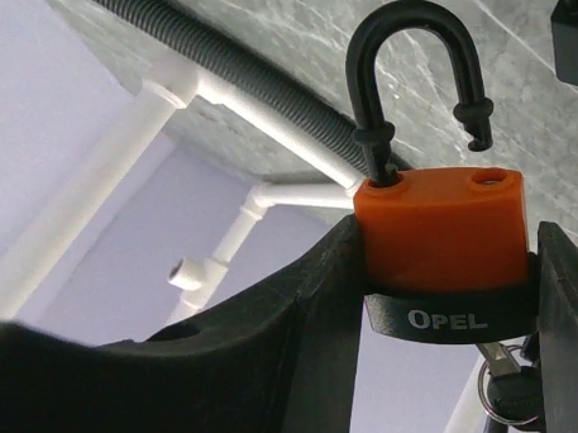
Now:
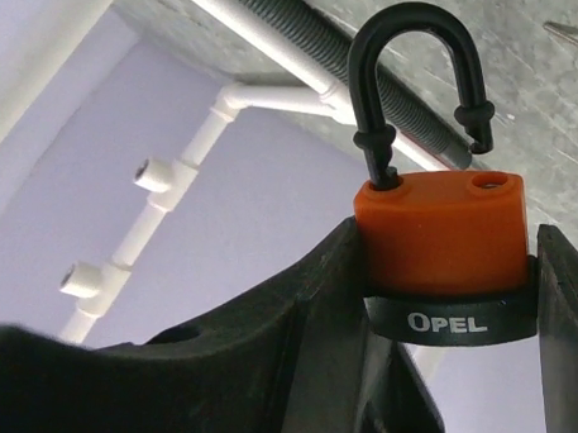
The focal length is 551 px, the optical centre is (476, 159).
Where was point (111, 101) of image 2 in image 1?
[148, 206]
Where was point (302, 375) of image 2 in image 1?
on the gripper
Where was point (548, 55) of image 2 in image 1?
[546, 143]
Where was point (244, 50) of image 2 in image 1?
[275, 152]
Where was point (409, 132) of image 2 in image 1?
hidden
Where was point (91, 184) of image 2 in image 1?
[126, 286]
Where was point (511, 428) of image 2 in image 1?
out of view
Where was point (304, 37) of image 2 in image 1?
[333, 139]
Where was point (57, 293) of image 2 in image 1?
hidden
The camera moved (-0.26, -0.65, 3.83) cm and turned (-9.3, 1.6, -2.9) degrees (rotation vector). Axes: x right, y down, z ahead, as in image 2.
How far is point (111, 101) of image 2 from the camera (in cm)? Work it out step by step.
In image 1: (148, 206)
Lens distortion: small
Corrected for the turn = (148, 206) rotated by (9.3, -1.6, 2.9) degrees = (126, 99)
Disparity in x = 126 - 111 = 15 px
Pixels from centre = 126 - 476 = -350 px
Depth = (focal length * move right - pixels from centre * move ahead) / disparity = (551 * (-0.26) - (-350) * 3.83) / 15 = (-143.26 - (-1340.5)) / 15 = 1197.24 / 15 = 79.8 cm
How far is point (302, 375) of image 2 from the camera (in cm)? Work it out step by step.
In image 1: it moves with the camera, so can't triangulate
Depth ≈ 8.2 cm
